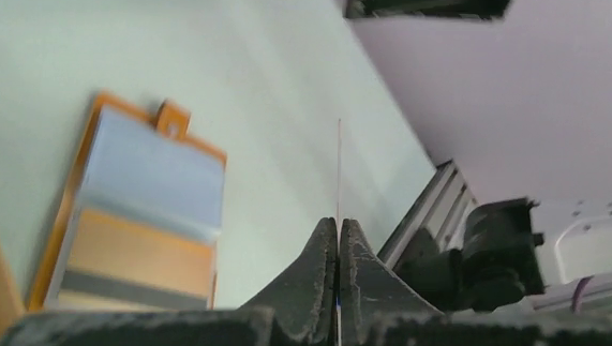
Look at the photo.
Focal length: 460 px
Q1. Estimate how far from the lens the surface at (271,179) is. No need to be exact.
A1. 41 centimeters.

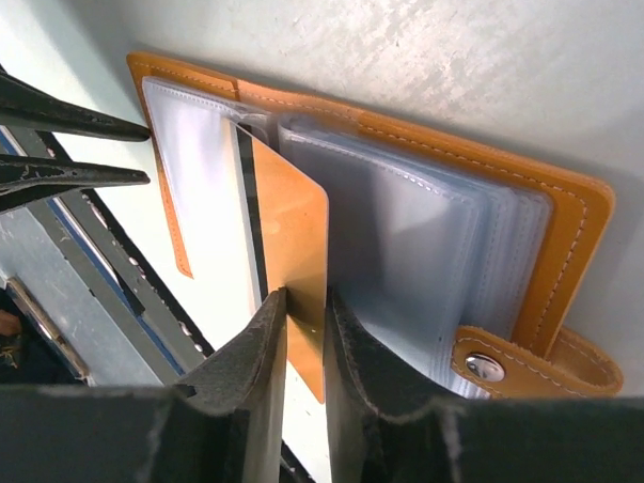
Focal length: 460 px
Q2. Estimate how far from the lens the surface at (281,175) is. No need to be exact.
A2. 13 centimeters.

